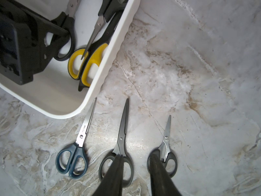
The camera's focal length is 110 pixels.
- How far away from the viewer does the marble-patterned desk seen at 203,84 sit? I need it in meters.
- 0.189 m, roughly.
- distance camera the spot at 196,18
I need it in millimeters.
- The spot at 196,18 sits about 176 mm away.
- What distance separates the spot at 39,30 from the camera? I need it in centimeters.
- 12.4 cm from the camera.
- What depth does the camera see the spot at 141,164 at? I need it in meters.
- Its depth is about 0.228 m.
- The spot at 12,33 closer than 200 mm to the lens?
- Yes.
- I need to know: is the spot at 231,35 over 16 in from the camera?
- No.
